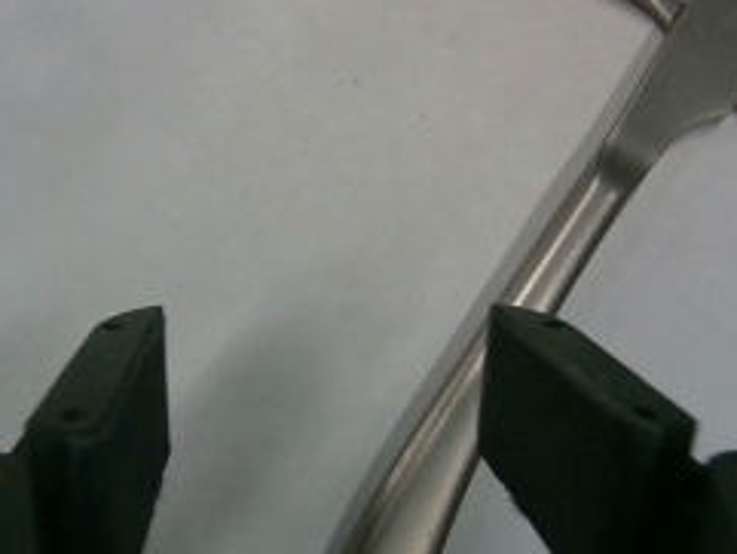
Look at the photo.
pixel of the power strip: Not in view
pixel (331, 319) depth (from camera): 0.139 meters
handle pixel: (542, 264)
